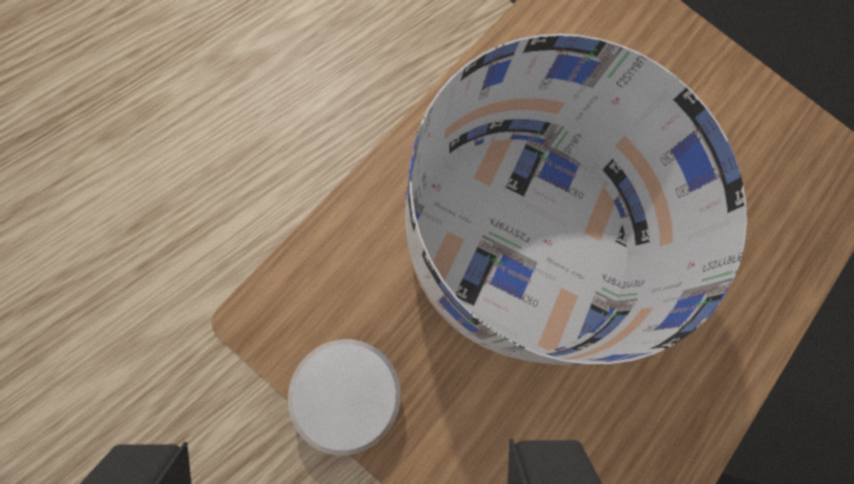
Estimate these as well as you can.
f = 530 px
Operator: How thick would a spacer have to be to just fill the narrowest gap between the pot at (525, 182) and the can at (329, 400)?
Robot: approximately 0.054 metres
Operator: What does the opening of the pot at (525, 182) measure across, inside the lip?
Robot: approximately 0.222 metres
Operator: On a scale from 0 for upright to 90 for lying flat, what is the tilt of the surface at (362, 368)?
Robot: approximately 90°
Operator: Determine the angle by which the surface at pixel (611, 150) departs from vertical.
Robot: approximately 8°
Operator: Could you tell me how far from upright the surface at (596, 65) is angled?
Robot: approximately 1°
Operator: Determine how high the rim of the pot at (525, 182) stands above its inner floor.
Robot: approximately 0.143 metres
